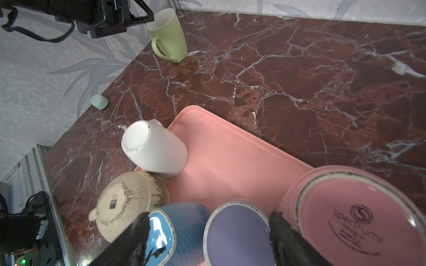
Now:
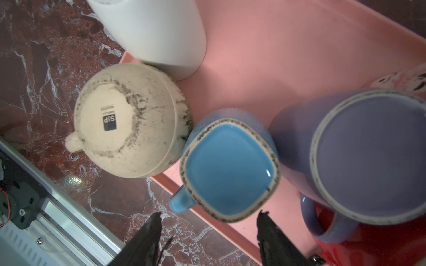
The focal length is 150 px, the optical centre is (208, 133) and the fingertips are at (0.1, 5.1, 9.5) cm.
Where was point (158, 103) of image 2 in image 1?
[139, 196]
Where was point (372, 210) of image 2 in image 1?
out of view
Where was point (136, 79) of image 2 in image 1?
[133, 182]
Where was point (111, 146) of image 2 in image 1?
[109, 218]
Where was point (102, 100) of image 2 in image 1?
[113, 191]
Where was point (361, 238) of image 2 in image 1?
out of view
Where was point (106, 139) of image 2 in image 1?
[108, 213]
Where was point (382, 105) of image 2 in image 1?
[242, 211]
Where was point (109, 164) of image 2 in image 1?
[104, 230]
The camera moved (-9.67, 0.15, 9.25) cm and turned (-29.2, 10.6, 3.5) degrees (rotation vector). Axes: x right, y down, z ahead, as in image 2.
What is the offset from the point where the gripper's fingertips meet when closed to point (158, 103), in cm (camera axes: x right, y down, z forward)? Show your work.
Same point in image 1: (139, 196)
Lens distortion: small
With the camera's turn undone = (139, 196) rotated by (29.2, -10.6, -3.5) degrees = (111, 123)
Disparity in x = 111 − 158 = -47 px
Pixels from centre = 111 − 208 = -97 px
Depth = (focal length × move right − pixels from centre × move ahead) ÷ disparity = (150 × (-9.67) − (-97) × 9.25) ÷ (-47) = (-1450.5 − (-897.25)) ÷ (-47) = -553.25 ÷ (-47) = 11.8 cm
Right of the camera ≈ -3.9 cm
Down from the camera ≈ -2.2 cm
Offset = (right, down, depth) − fingertips = (-3.9, -2.2, 11.8) − (0.1, 5.1, 9.5) = (-4.0, -7.3, 2.3) cm
Between the fingers? no
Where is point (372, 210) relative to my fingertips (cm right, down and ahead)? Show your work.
Same point in image 1: out of view, so can't triangulate
Depth by eye ≈ 8.7 cm
Right of the camera ≈ 9.6 cm
Down from the camera ≈ 4.1 cm
Offset = (right, down, depth) − fingertips = (9.6, 4.1, 8.7) − (0.1, 5.1, 9.5) = (9.5, -1.0, -0.8) cm
Between the fingers? no
